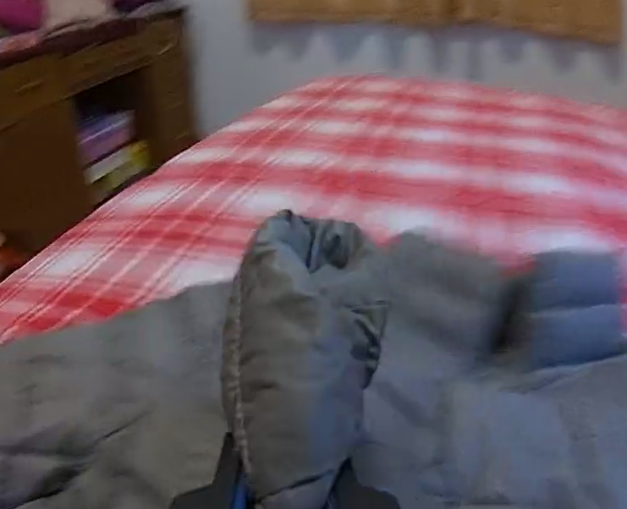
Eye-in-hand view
1. depth check: the jacket located at (303,352) beyond the point at (195,454)? Return a boolean.
false
2. hey which is further back, the point at (514,115) or the point at (587,7)
the point at (587,7)
3. How far is it from the point at (566,160) over to the jacket located at (303,352)? (Unit: millimeters)
approximately 752 millimeters
4. the depth at the point at (584,206)? (Unit: millimeters)
approximately 567 millimeters
5. the depth at the point at (601,299)? (Unit: millimeters)
approximately 320 millimeters
6. In this picture, how far from the camera is the point at (436,260)? (Unit: millimeters)
approximately 367 millimeters
